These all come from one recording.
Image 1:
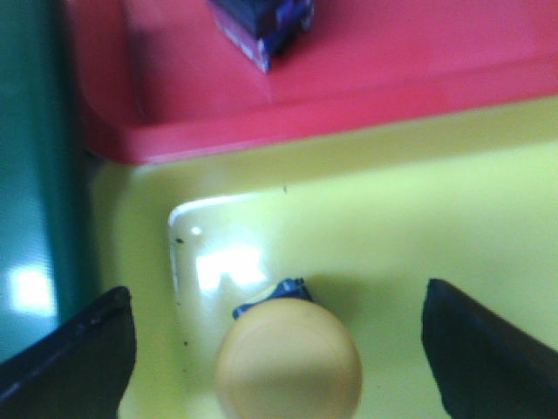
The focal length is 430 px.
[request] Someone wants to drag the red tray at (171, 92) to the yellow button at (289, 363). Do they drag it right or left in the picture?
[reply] Right.
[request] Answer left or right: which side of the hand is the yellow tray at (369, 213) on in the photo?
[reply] Right.
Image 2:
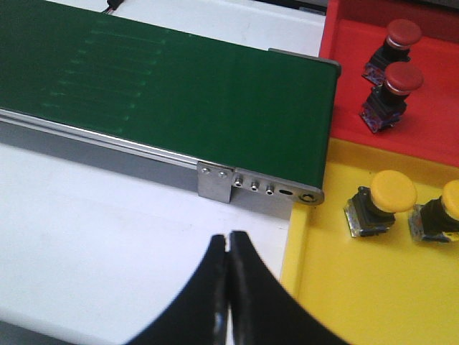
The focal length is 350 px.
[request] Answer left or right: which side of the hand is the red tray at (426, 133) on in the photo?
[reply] Right.
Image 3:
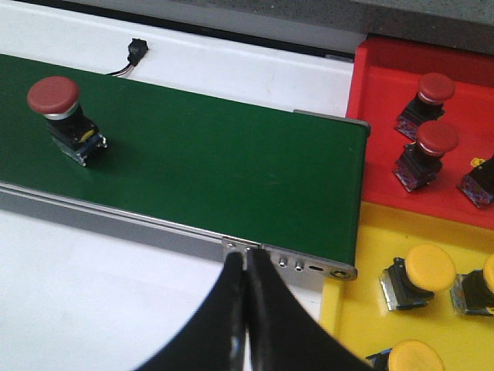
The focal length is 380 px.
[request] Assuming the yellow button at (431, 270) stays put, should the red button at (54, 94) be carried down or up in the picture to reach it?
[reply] Down.
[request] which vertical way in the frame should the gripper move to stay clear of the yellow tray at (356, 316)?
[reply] Up.
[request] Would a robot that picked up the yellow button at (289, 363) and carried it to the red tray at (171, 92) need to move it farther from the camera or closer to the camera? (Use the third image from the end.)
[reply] Farther.
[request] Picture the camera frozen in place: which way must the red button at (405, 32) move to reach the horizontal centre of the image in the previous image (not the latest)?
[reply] Left.
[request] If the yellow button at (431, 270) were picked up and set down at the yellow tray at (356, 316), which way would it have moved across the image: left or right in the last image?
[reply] Left.
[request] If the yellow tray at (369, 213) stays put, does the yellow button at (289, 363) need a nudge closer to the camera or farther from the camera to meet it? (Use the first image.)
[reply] Farther.
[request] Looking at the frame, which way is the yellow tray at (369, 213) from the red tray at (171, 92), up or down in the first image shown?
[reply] Down.
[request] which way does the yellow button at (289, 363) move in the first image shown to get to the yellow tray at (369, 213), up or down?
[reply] Up.
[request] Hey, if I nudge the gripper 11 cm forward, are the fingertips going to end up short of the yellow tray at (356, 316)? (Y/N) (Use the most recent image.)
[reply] Y.
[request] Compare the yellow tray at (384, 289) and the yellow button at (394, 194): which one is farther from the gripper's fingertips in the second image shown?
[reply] The yellow tray.
